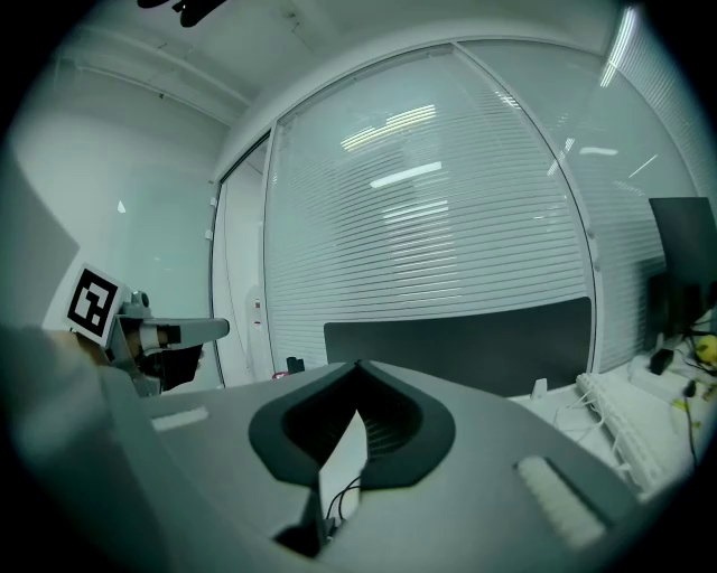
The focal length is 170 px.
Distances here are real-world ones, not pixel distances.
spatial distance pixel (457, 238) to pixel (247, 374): 231 centimeters
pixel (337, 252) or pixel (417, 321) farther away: pixel (337, 252)
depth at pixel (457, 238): 42 centimeters
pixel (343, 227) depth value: 58 centimeters
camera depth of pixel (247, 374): 161 centimeters
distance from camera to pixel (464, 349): 37 centimeters
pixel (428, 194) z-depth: 45 centimeters
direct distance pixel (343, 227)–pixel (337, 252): 9 centimeters
